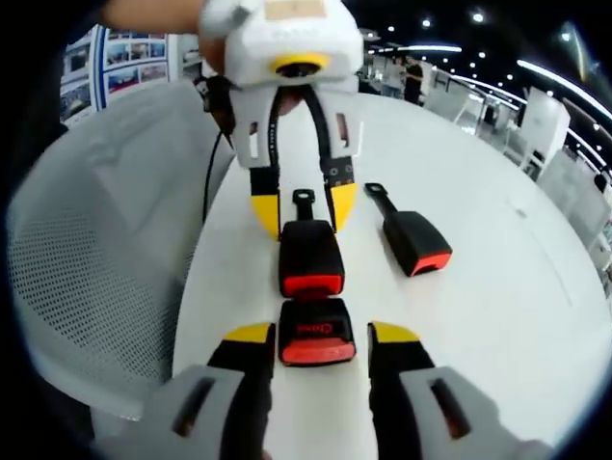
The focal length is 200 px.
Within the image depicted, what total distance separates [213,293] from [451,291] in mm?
229

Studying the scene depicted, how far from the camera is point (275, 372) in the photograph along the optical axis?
11.9 cm

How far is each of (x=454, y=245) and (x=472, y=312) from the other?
92 mm

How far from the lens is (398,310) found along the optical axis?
0.153 metres

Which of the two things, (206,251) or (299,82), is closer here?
(299,82)

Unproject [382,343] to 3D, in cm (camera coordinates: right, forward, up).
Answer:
(3.6, 8.1, -5.4)

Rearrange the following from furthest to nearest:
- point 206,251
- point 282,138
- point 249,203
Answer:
point 282,138 → point 249,203 → point 206,251

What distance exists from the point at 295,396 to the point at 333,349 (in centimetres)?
5.0

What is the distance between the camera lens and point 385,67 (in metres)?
3.395

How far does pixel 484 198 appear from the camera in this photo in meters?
0.287

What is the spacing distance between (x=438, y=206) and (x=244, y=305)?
0.283m

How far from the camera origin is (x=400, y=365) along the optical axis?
2.40 inches

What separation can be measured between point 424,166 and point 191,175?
1.369 feet

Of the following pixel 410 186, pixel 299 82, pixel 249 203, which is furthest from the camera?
pixel 410 186

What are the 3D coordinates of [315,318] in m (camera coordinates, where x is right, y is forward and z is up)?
(0.006, 0.122, -0.057)

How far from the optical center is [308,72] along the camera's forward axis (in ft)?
0.285

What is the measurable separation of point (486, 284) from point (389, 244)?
0.441ft

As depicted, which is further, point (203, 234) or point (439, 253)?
point (203, 234)

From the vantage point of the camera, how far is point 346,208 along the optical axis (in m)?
0.171

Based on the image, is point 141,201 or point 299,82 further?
point 141,201

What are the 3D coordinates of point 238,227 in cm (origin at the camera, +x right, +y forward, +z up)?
(-7.7, 22.3, 0.3)

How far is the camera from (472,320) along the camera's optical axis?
0.134 meters

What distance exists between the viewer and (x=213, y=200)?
28.3 cm
